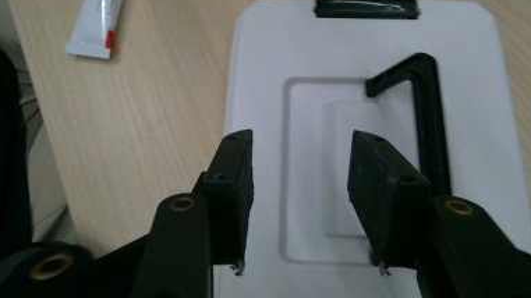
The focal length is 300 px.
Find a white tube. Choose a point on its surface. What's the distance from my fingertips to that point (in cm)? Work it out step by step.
Where the fingertips would meet: at (295, 148), depth ≈ 11.2 cm
White tube: at (92, 38), depth ≈ 22.5 cm
Ahead = object depth - fingertip depth = 22.5 - 11.2 = 11.3 cm
Right of the fingertips ≈ -14.2 cm
Down from the fingertips ≈ -7.6 cm
Distance = √(ahead² + right² + down²) = √(11.3² + (-14.2)² + (-7.6)²) = 19.7 cm
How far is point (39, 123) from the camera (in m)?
0.322
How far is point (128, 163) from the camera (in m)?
0.210
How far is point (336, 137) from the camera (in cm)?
18.4
